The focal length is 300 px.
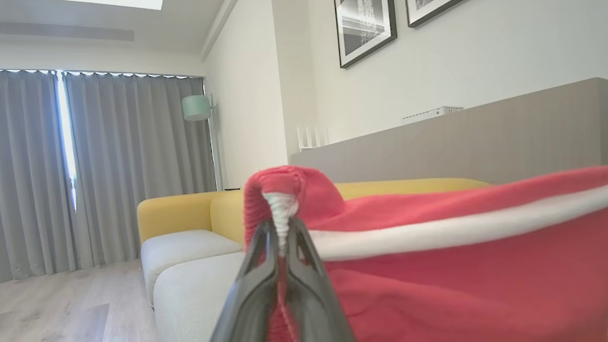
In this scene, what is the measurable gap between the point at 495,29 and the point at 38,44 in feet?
12.284

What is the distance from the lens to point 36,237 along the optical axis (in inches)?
104.27

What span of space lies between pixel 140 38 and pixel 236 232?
243.1 cm

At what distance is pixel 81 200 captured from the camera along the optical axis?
2882 mm

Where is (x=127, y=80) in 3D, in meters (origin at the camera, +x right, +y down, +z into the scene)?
(-1.916, -0.995, 3.245)

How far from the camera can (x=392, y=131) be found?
127.3cm

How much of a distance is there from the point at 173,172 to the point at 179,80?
1083 millimetres

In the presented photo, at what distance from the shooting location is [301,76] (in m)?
2.113

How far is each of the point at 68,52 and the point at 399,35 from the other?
10.510 ft

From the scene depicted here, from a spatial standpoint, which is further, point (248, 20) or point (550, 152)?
point (248, 20)

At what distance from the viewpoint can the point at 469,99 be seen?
50.10 inches

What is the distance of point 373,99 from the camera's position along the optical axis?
1718mm

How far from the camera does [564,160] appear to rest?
791mm

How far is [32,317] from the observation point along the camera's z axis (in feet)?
5.390

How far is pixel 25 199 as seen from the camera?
8.655 ft

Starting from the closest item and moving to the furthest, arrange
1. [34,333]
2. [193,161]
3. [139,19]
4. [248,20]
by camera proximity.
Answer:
[34,333]
[248,20]
[139,19]
[193,161]

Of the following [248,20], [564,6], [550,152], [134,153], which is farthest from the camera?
[134,153]

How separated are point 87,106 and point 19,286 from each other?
1832 mm

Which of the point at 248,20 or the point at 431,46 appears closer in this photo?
the point at 431,46

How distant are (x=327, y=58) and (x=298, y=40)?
253 millimetres

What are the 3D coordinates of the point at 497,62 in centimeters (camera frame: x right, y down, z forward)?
(70.1, -39.3, 118.3)

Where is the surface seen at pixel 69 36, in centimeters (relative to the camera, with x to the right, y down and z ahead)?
(-227.2, -131.6, 284.6)

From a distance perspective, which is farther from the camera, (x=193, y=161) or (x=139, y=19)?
(x=193, y=161)
